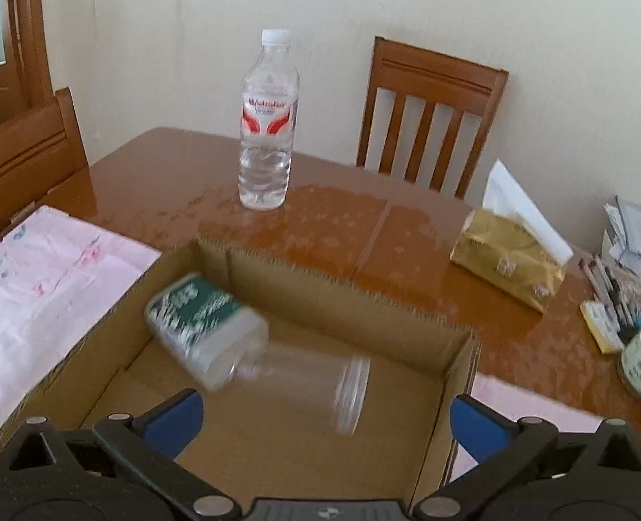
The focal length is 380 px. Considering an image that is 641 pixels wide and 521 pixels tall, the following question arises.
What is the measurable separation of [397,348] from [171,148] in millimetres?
502

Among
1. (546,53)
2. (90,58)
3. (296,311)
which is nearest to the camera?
(296,311)

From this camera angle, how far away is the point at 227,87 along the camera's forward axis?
124.7 centimetres

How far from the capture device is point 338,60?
1071 mm

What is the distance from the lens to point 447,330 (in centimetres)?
26.7

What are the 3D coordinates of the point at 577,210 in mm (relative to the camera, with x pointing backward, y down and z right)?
(-1039, -186, 825)

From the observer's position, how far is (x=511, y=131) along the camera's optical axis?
997 mm

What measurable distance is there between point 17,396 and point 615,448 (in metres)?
0.391

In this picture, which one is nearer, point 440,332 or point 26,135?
point 440,332

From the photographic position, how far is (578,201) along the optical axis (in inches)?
40.23

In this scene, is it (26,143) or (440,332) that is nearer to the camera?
(440,332)

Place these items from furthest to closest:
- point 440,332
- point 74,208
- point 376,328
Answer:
point 74,208
point 376,328
point 440,332

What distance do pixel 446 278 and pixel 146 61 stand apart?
145.1 cm

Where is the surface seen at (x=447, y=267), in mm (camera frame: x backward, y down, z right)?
(-427, 6, 146)

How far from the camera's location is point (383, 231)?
0.464m

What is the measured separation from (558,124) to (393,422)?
106.0 cm

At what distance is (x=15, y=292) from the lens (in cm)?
32.9

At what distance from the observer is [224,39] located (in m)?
1.136

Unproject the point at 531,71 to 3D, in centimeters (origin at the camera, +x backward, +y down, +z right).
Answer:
(-87.0, -55.2, 58.3)

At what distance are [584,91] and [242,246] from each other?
3.429 ft

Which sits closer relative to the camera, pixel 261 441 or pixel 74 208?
pixel 261 441

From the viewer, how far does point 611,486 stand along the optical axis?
0.152 feet

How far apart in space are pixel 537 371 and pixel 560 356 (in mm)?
44
